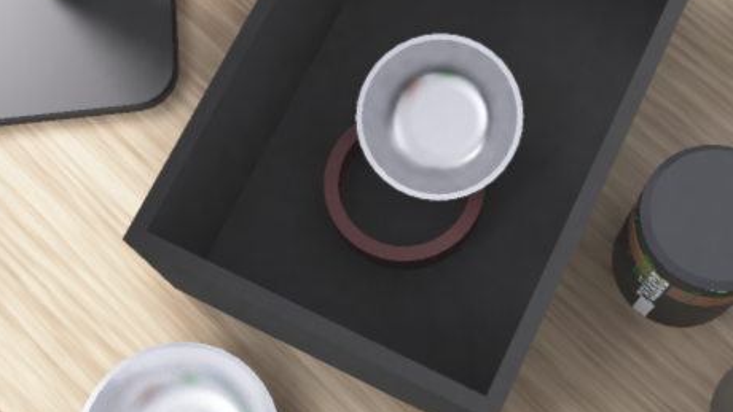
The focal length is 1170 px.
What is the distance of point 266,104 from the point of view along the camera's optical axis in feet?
2.186

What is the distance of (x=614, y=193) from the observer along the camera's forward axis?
2.250 feet

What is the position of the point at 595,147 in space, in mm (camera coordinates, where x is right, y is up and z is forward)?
(135, 35, 691)

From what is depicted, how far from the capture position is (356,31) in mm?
721

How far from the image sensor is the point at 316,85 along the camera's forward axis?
713mm

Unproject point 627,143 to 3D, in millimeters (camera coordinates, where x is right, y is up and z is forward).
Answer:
(155, 37, 693)

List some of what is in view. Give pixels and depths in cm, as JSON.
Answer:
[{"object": "can", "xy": [701, 236], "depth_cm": 56.4}]

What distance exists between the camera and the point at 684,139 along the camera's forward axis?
27.25 inches

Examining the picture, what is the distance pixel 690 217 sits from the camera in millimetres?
567

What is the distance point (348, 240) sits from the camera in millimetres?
666

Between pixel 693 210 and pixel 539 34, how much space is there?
7.41 inches

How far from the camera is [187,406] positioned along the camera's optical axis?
26.13 inches
